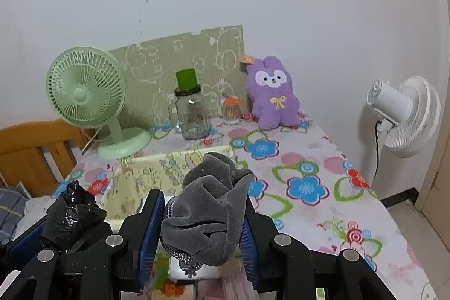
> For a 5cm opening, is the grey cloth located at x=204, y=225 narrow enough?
yep
